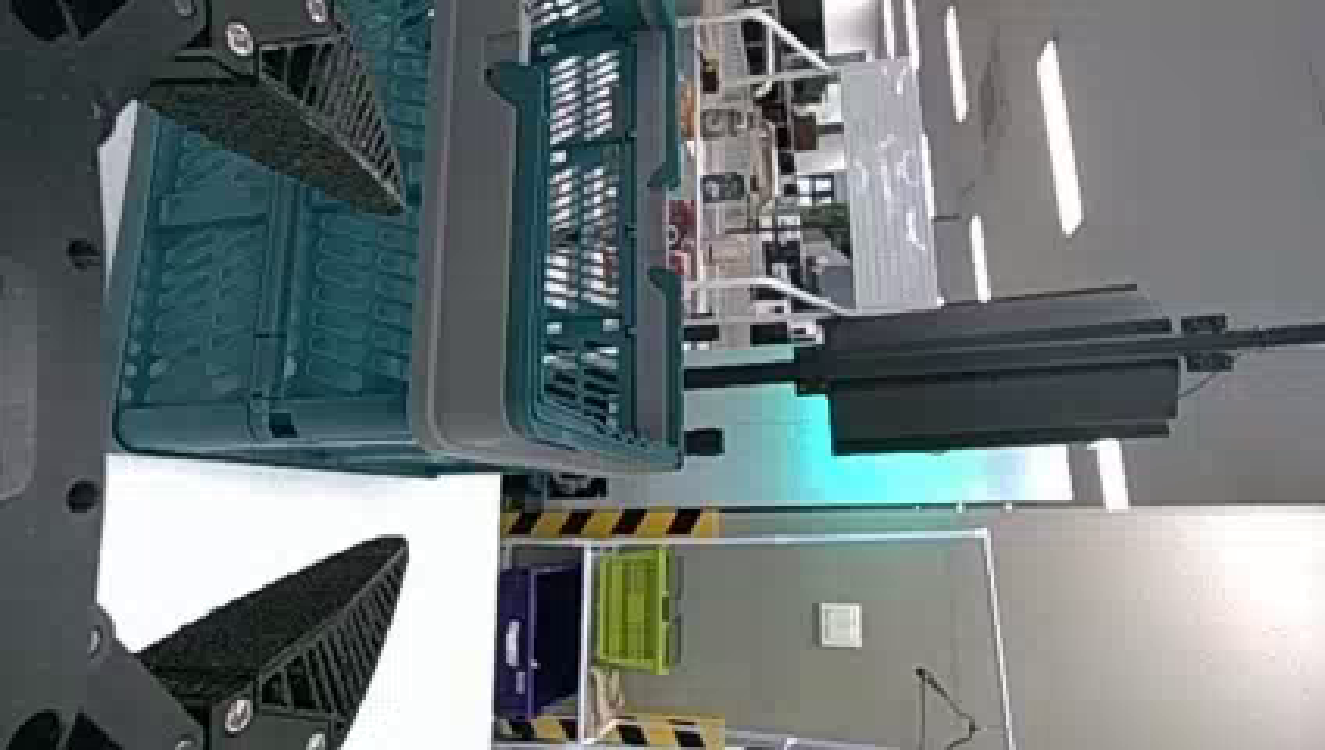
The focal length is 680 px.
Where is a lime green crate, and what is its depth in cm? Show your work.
Pixel: (626, 610)
Endpoints: (635, 551), (635, 670)
Apparent size = 670 - 551 = 119 px
True size ≈ 32.1 cm
Distance from the camera = focal length * true size / apparent size = 680 * 32.1 / 119 = 183.4 cm
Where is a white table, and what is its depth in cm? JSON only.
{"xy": [204, 523], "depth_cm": 39.9}
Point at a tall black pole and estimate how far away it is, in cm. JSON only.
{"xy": [998, 354], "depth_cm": 141.4}
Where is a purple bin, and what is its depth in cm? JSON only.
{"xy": [545, 635], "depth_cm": 194.9}
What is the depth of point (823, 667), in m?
2.060
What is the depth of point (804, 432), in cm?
223.0
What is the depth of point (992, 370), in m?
1.439
